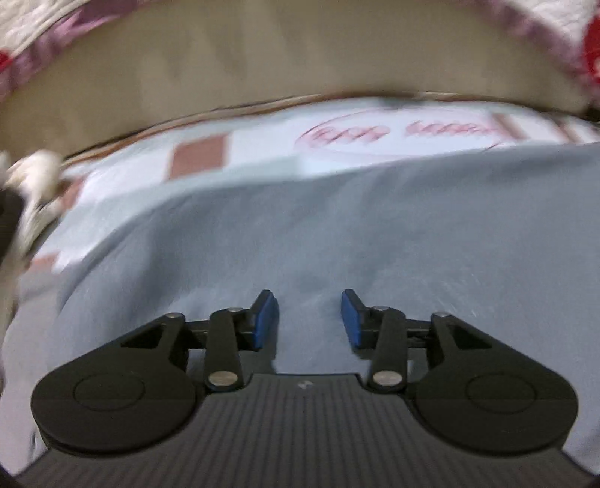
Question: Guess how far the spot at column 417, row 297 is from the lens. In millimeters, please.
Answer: 157 mm

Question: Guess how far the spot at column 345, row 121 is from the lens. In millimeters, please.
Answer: 302 mm

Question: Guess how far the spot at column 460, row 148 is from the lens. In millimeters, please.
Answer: 277 mm

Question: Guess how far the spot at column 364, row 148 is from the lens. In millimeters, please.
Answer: 275 mm

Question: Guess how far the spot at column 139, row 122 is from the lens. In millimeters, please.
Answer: 322 mm

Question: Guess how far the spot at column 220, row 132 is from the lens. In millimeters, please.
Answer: 305 mm

